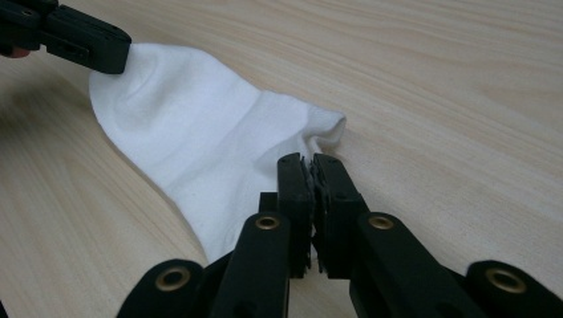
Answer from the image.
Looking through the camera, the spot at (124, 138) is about 7.1 inches away.
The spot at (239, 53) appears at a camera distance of 8.1 inches.
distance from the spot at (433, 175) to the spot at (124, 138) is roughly 7.0 inches
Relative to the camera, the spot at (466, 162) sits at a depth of 5.4 inches.
